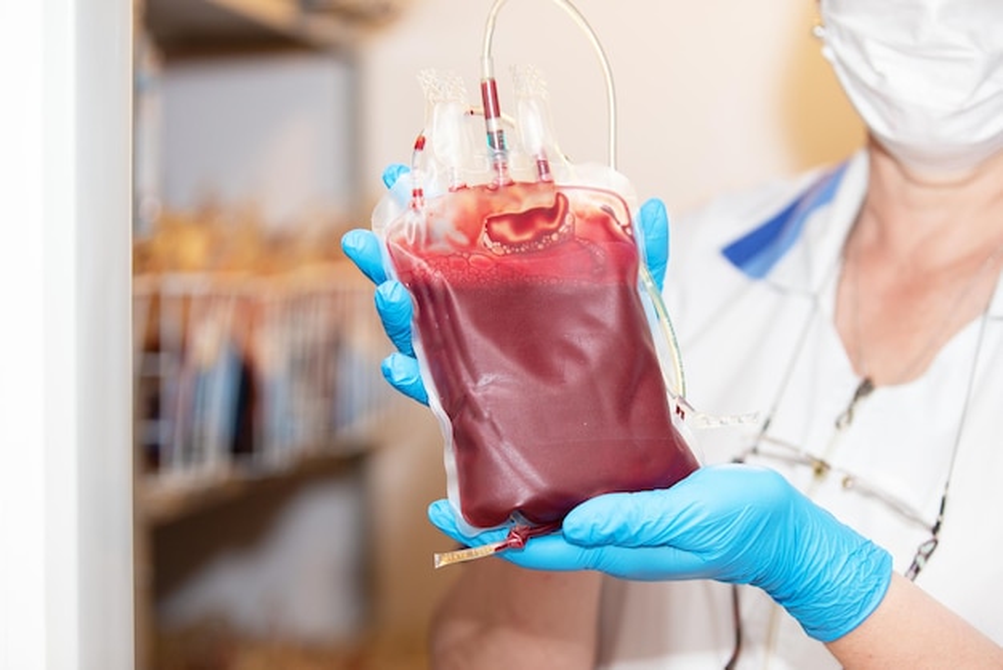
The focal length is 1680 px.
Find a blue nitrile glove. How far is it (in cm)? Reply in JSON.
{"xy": [717, 542], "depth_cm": 75.1}
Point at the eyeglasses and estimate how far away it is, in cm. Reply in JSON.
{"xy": [859, 488], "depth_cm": 94.7}
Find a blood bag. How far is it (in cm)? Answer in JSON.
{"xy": [529, 314], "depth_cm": 72.6}
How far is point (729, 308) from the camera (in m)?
1.048
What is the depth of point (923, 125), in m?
0.961
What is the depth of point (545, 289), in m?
0.725
